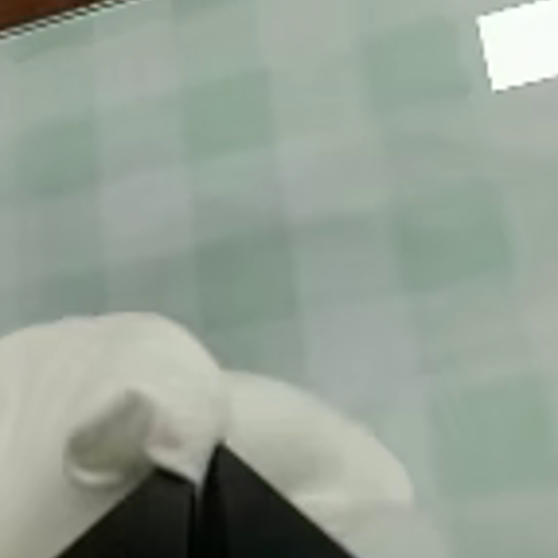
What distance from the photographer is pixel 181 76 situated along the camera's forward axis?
372 millimetres

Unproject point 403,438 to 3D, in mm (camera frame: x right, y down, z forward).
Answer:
(42, 54, 305)

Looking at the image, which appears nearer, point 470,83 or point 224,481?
point 224,481

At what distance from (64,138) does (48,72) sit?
0.119 ft

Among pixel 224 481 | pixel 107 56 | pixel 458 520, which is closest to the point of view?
pixel 224 481

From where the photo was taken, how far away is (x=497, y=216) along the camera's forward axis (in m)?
0.324

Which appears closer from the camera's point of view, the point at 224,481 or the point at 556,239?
the point at 224,481

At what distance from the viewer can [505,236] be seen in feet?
1.054

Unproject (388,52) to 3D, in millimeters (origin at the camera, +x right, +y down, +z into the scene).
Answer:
(42, -88, 356)

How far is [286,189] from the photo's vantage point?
1.128ft

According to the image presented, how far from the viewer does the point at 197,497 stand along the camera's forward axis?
0.556 ft

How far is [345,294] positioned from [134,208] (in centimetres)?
9.3

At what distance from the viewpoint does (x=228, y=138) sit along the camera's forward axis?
14.04 inches

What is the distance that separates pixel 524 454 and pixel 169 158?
174mm

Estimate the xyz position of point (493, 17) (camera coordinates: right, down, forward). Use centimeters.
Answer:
(8.1, -9.9, 35.1)

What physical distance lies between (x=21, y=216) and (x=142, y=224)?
0.055m

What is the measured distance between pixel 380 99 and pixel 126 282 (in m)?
0.120

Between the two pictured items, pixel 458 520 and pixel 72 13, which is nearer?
pixel 458 520

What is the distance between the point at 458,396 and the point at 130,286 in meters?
0.128

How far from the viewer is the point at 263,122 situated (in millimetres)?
356

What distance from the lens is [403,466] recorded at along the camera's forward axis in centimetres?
30.3

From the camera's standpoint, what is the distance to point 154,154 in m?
0.361

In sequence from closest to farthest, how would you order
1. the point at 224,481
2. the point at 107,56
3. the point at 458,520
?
the point at 224,481, the point at 458,520, the point at 107,56
